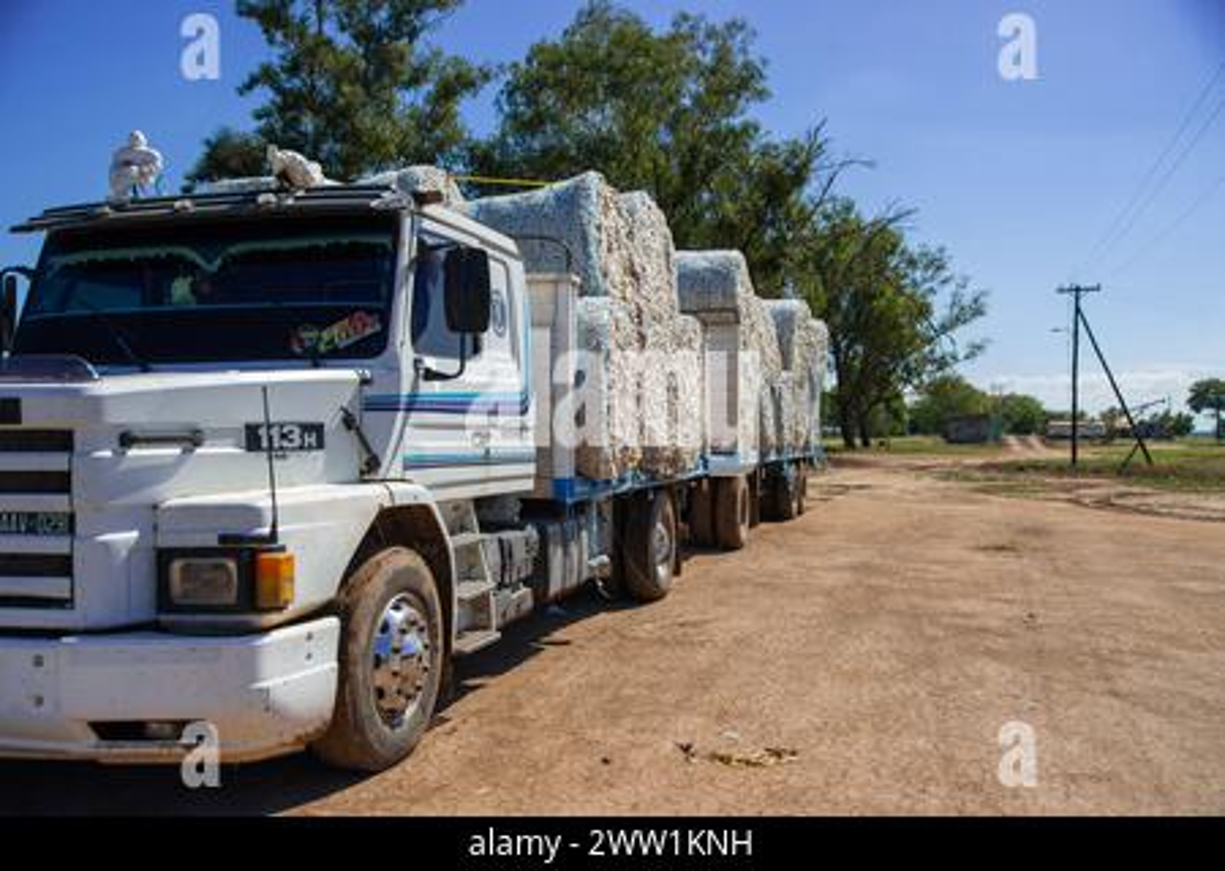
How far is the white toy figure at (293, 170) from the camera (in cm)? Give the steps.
Edge pixels: (266, 151), (327, 182)
Physical size ≈ 36.0 cm
Apparent size = √((327 − 266)² + (182 − 151)²) = 68 px
Focal length ≈ 1100 px
Distance = focal length × physical size / apparent size = 1100 × 36.0 / 68 = 582.4 cm
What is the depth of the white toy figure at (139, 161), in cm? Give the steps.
Edge pixels: (136, 130), (136, 196)
Physical size ≈ 37.5 cm
Apparent size = 196 − 130 = 66 px
Distance = focal length × physical size / apparent size = 1100 × 37.5 / 66 = 625.0 cm
